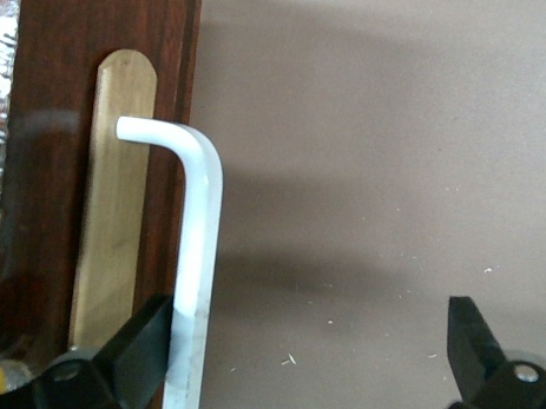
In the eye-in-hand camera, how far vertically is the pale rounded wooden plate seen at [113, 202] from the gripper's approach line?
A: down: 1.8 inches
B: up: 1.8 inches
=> B
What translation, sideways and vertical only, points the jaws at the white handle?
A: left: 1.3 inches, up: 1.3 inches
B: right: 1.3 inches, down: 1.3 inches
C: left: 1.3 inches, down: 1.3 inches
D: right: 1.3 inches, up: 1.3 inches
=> A
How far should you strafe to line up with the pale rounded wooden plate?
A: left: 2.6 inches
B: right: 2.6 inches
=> A
